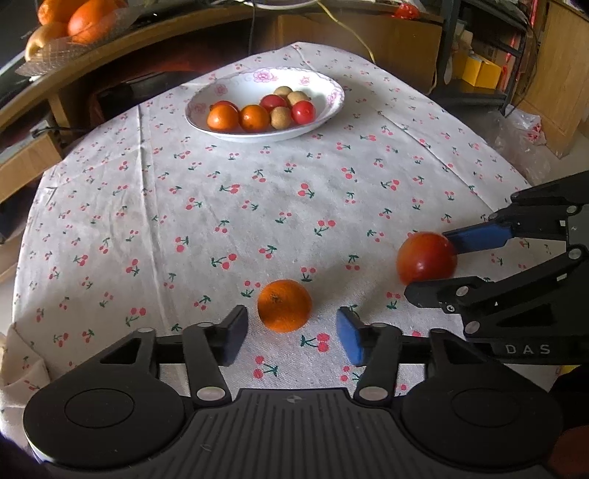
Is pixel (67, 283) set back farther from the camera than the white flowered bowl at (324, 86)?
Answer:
no
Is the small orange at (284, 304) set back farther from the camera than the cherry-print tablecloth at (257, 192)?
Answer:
no
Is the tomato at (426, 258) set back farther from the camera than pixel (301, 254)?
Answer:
no
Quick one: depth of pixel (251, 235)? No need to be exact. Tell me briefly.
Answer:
In camera coordinates, pixel (251, 235) has a depth of 21 centimetres.
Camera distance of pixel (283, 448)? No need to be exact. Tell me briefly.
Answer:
The camera is separated from pixel (283, 448) by 4 centimetres.
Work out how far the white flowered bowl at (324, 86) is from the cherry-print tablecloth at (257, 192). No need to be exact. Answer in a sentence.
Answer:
distance from the white flowered bowl at (324, 86) to the cherry-print tablecloth at (257, 192) is roughly 18 centimetres
